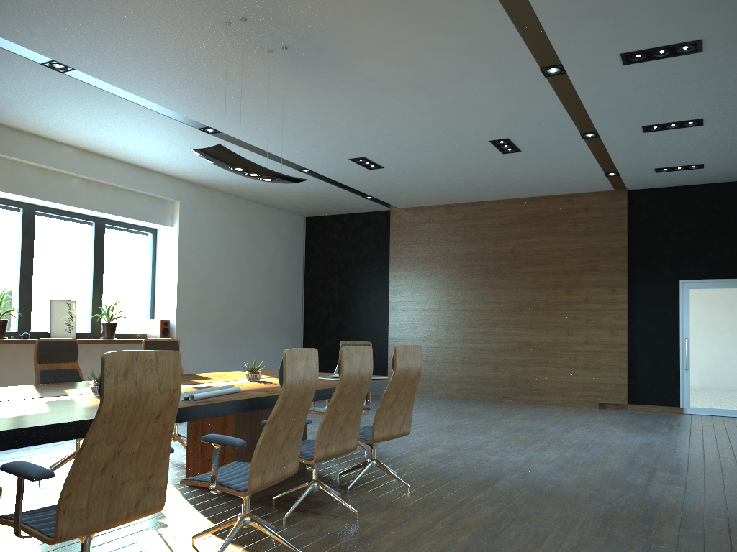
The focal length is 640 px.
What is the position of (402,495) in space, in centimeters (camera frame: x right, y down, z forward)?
(26, 142, 476)

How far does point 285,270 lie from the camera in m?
13.2

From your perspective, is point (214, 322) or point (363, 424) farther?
point (214, 322)

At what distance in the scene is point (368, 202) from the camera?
12185mm

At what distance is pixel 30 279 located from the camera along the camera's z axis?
8.76m

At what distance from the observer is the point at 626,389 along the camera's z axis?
417 inches

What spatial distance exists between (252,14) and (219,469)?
3.54m

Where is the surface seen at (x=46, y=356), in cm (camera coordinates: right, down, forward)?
(-264, 42, 523)

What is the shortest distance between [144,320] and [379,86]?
241 inches

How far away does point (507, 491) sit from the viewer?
16.2ft

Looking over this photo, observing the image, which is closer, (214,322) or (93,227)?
(93,227)

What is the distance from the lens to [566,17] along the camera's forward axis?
5.00 meters

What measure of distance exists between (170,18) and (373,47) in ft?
5.56

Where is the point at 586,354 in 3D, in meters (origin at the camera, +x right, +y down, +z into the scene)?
(3.74, 0.84, 10.91)

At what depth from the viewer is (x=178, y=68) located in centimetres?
611

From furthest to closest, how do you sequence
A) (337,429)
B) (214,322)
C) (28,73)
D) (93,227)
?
(214,322)
(93,227)
(28,73)
(337,429)

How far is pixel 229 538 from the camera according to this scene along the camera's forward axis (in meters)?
3.30

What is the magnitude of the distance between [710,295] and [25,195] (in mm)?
10200

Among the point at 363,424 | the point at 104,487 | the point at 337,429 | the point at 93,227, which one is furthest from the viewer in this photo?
the point at 93,227

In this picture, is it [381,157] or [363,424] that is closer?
[363,424]

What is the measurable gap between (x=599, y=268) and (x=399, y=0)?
24.0 feet

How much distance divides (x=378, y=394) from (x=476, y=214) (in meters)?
3.96

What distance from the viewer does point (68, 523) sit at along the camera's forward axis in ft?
8.01
